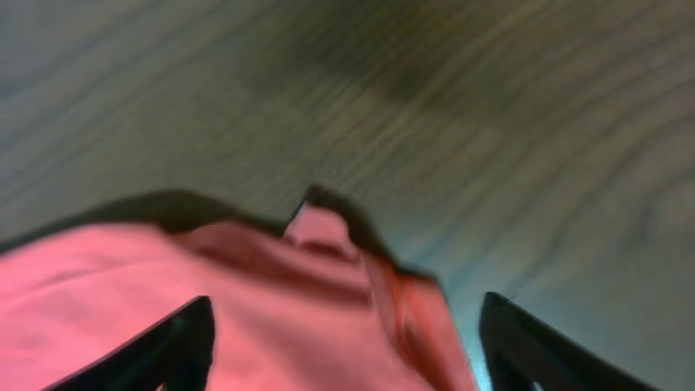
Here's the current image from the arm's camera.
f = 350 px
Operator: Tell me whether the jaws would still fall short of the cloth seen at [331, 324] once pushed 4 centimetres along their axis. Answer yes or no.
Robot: Yes.
